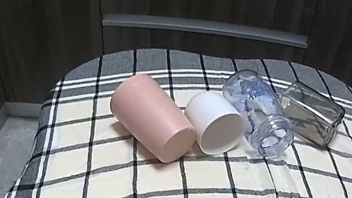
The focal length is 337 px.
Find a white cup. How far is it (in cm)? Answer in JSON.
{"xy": [215, 122], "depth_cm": 39.7}
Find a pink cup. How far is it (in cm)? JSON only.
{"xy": [152, 116], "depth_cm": 40.2}
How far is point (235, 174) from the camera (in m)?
0.414
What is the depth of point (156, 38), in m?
0.904
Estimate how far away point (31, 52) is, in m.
0.993
